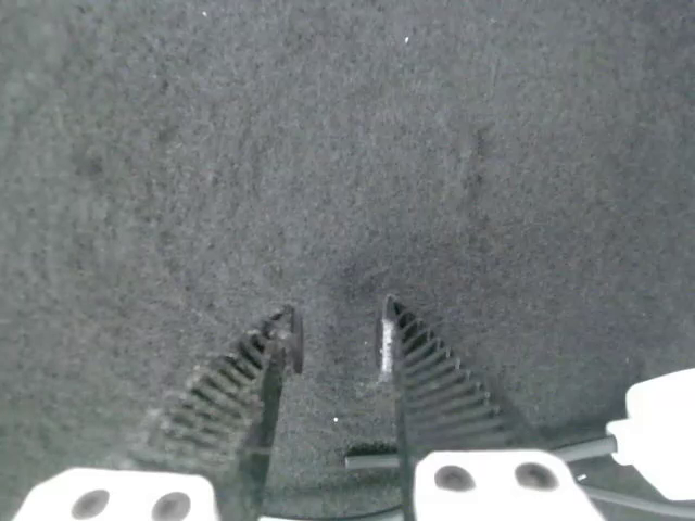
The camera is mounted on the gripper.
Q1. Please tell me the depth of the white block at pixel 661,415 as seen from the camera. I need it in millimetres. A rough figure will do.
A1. 137mm

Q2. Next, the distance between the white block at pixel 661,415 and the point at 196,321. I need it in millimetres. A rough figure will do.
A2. 132mm

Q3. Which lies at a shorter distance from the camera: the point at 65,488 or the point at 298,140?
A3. the point at 65,488

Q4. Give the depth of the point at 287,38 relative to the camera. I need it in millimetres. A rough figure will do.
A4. 125mm

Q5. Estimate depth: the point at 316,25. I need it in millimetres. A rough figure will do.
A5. 124mm

